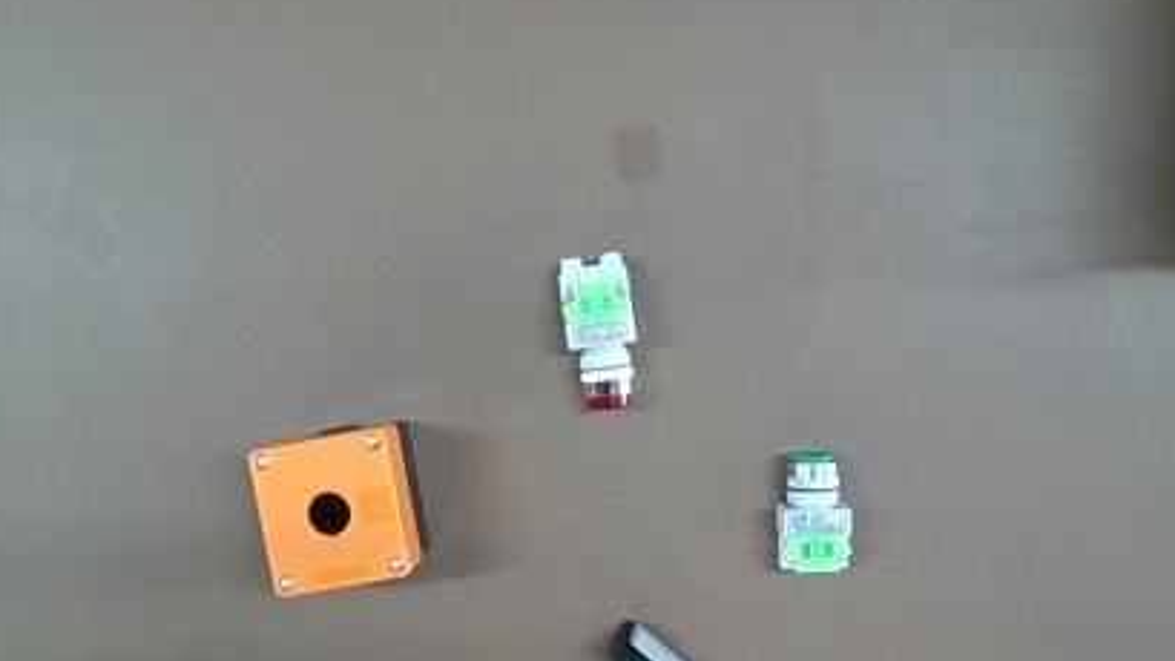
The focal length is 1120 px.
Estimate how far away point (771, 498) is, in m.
0.625
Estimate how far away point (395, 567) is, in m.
0.564
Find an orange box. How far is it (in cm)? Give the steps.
Location: (337, 492)
Edges: (261, 523), (417, 495)
Size in pixels = √((417 - 261)² + (523 - 495)²) = 158 px
Actual size ≈ 7.9 cm
Depth = focal length × actual size / size in pixels = 1120 × 7.9 / 158 = 56.0 cm
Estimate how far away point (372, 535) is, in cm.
56.3
